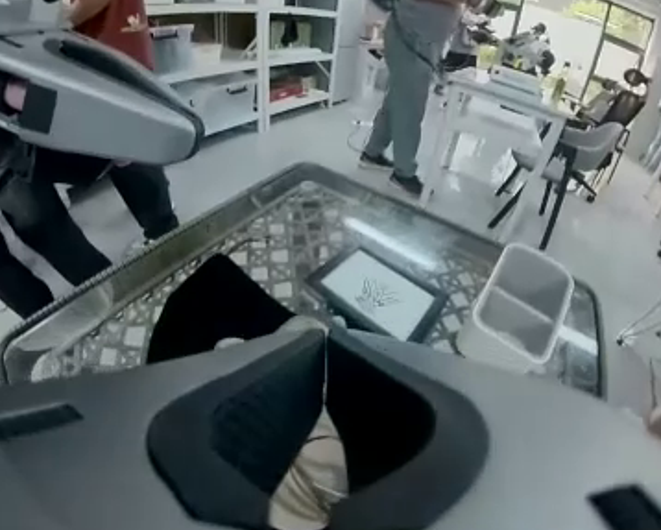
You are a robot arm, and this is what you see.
[request] From the camera's point of view, is point (96, 215) more than 2.4 meters away?
[reply] no
[request] Length of the straight line joining point (499, 204) and point (119, 253)?
[reply] 2.313 meters
[request] Nearer to camera: point (499, 204), or point (558, 285)?
[reply] point (558, 285)
[request] From this vantage point, how far off is point (119, 253)?
[reply] 1.129 meters
[request] For this image, determine the depth of point (366, 161).
[reply] 1.802 meters
[request] I want to know how far point (421, 67) is from the camera.
[reply] 1.084 meters
[request] From this vantage point, how far off is point (102, 84)?
[reply] 0.075 meters
